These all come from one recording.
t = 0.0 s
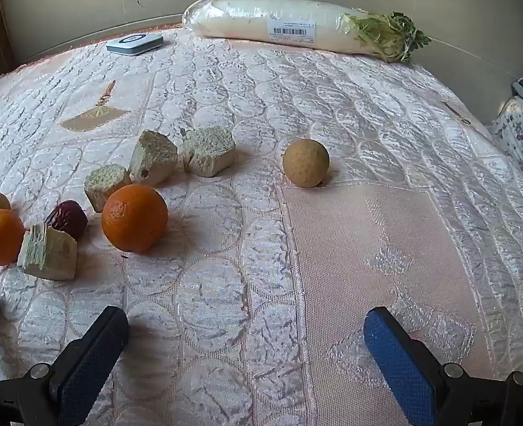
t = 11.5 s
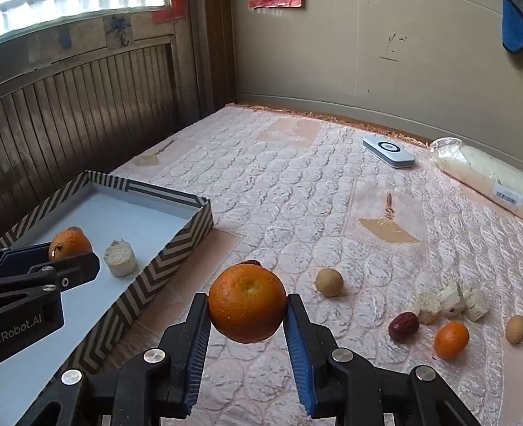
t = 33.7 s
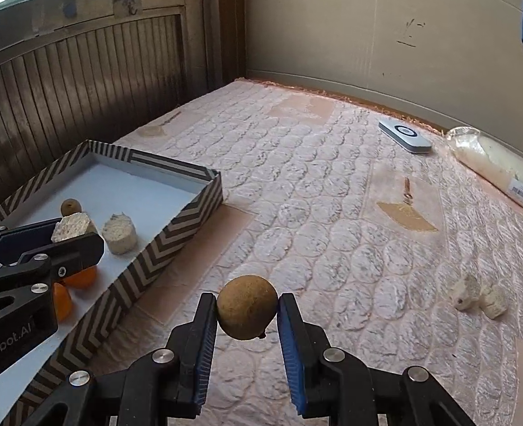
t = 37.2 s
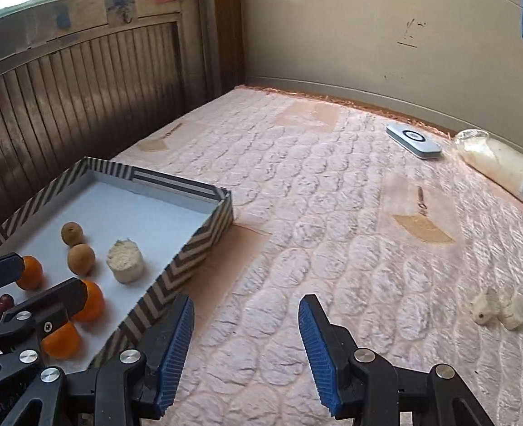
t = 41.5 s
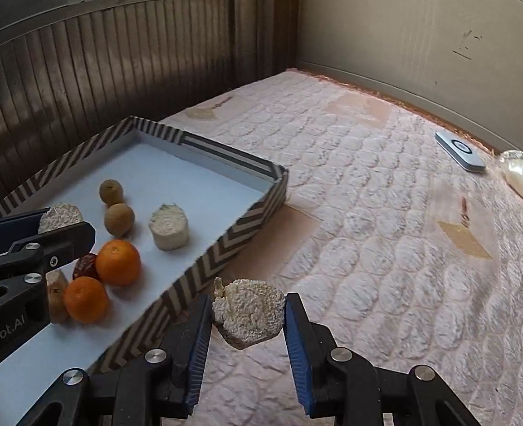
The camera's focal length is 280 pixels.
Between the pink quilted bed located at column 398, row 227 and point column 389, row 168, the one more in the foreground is the pink quilted bed located at column 398, row 227.
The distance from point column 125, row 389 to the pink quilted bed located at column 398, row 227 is 10.0 inches.
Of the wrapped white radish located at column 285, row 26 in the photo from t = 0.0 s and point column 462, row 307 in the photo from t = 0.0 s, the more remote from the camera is the wrapped white radish located at column 285, row 26 in the photo from t = 0.0 s.
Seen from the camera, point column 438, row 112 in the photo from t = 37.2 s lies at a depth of 24.2 inches.
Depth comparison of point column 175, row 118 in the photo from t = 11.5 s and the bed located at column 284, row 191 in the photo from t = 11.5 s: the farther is point column 175, row 118 in the photo from t = 11.5 s.
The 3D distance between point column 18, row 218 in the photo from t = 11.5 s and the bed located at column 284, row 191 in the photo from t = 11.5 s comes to 18.0 inches.
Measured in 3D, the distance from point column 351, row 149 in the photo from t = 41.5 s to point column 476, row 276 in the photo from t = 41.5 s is 8.5 inches.
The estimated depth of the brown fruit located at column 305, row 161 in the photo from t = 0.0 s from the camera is 5.8 inches.
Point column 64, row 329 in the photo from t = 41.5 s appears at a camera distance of 6.0 inches.
